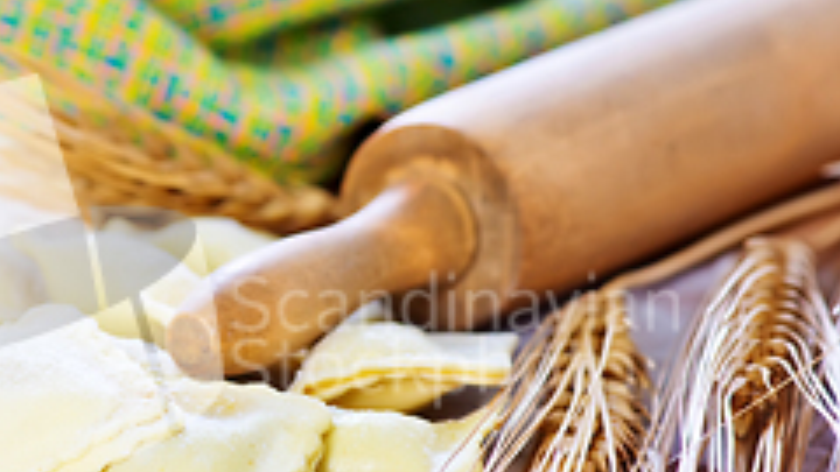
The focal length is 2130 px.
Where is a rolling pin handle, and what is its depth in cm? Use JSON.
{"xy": [323, 277], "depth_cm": 33.9}
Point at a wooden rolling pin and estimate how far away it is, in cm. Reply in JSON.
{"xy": [589, 162], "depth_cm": 36.0}
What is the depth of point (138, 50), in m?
0.38
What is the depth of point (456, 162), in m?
0.36
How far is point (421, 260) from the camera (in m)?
0.36
